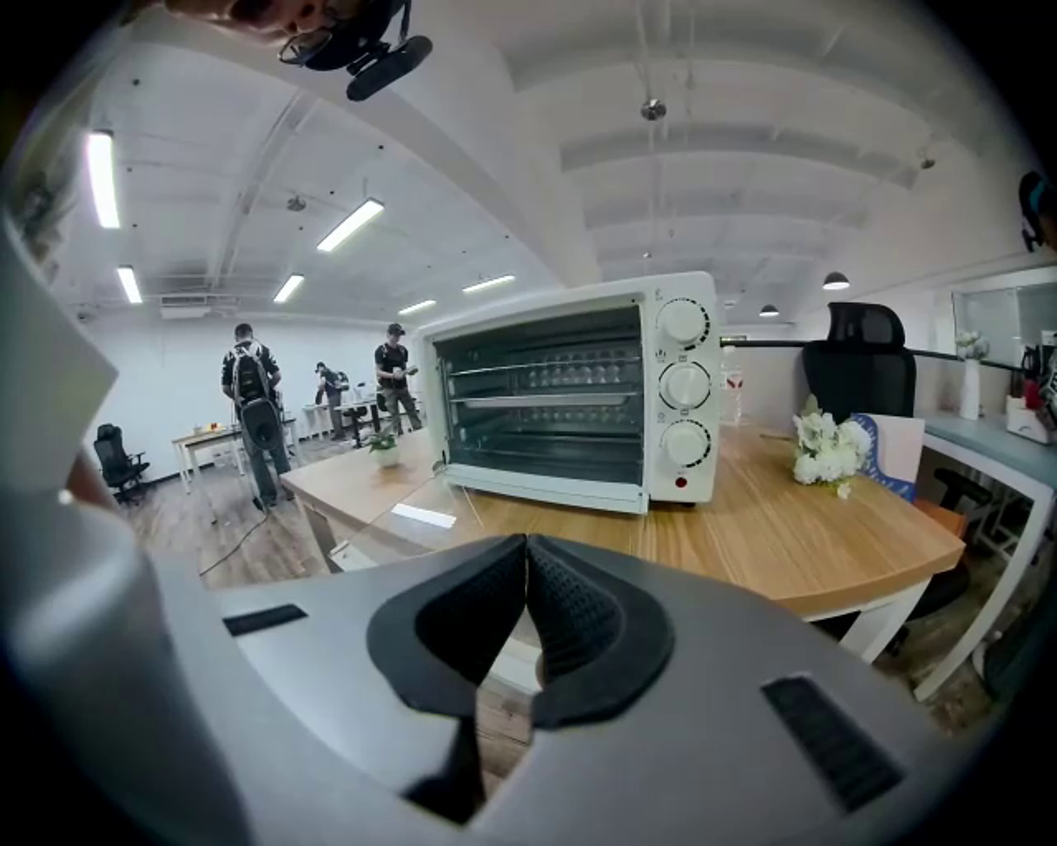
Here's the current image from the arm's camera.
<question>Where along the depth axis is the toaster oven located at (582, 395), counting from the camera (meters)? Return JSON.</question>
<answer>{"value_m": 0.314}</answer>
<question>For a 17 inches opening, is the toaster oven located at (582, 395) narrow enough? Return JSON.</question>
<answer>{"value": true}</answer>
